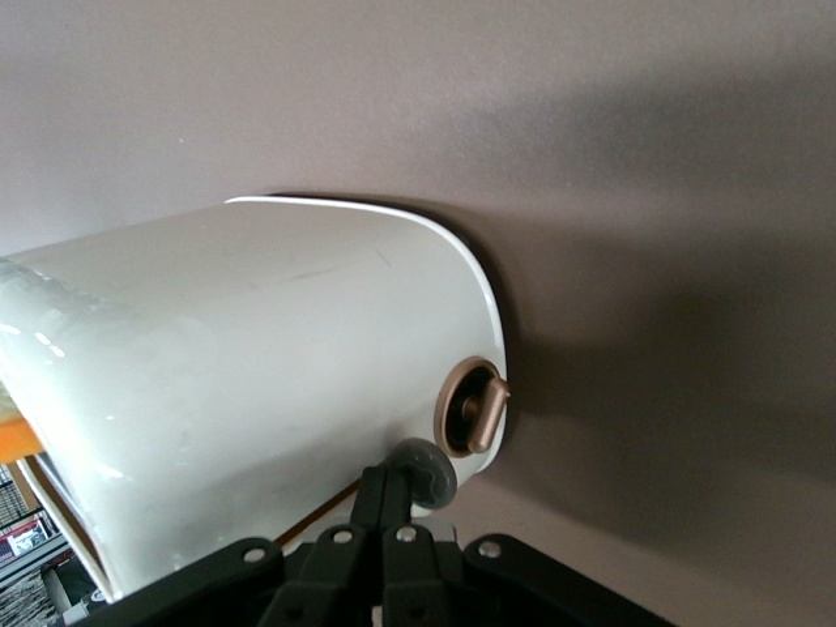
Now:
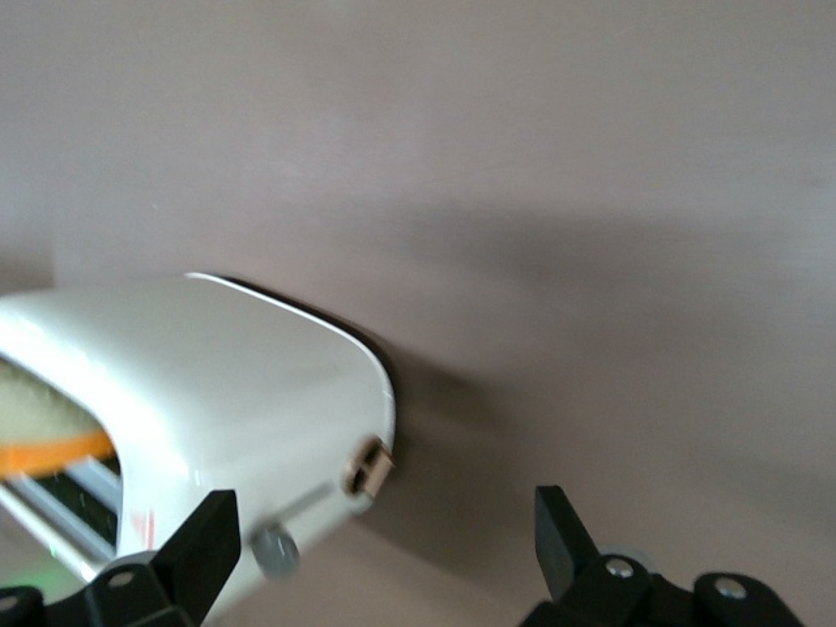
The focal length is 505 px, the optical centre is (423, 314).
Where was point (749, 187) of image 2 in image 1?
out of view
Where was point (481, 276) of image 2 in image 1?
[602, 31]
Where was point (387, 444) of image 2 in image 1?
[501, 370]
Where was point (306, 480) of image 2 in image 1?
[357, 447]
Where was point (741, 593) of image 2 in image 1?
on the gripper
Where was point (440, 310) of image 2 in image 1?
[542, 127]
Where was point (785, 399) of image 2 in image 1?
out of view
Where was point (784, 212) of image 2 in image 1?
out of view
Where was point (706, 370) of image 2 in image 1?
out of view
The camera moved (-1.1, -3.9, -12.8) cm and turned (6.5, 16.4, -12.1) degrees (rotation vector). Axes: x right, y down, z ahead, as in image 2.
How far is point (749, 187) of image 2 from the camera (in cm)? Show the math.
In image 1: out of view, so can't triangulate
Estimated depth ≈ 23.8 cm
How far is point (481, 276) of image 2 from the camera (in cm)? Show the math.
In image 1: (602, 31)
Lens distortion: small
With the camera's turn undone = (602, 31) rotated by (-6.5, -16.4, 12.1) degrees = (489, 142)
Parallax in y = 142 - 276 = -134 px
Pixels from centre = 142 - 314 = -172 px
Depth = (focal length · move down - pixels from centre · move ahead) / parallax = (505 · (-3.9) - (-172) · (-12.8)) / (-134) = (-1969.5 - 2201.6) / (-134) = -4171.1 / (-134) = 31.1 cm
